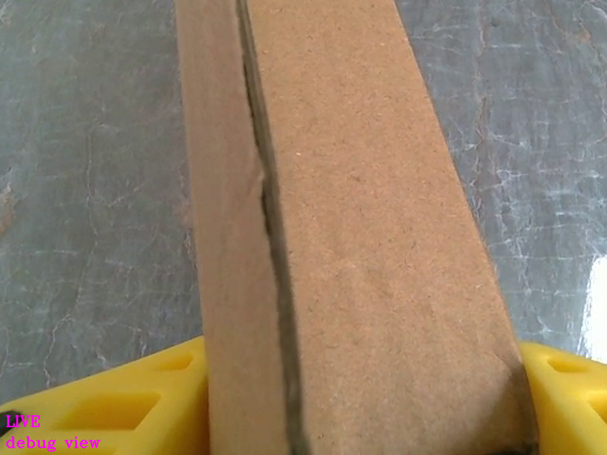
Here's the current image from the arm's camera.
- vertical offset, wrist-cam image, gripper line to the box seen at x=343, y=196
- Up by 3.5 cm
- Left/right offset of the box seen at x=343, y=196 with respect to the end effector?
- Left by 0.4 cm
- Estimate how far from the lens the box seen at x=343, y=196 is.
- 8.1 cm
